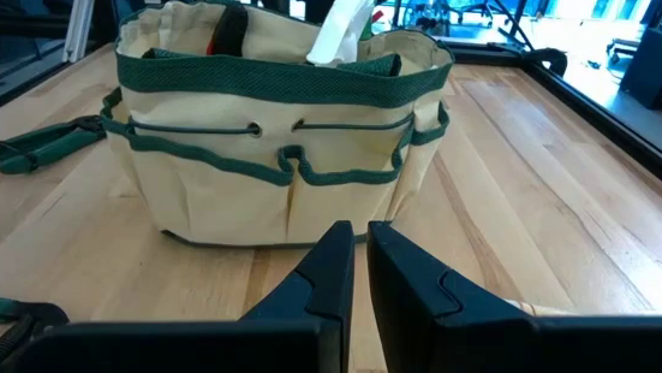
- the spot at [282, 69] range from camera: 0.183 meters.
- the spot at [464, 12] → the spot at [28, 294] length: 3.880 meters.
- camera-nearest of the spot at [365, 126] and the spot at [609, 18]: The spot at [365, 126].
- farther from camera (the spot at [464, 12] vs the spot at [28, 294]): The spot at [464, 12].
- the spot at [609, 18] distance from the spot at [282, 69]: 4.579 meters.
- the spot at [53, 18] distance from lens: 0.649 meters.
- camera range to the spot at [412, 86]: 0.197 meters.
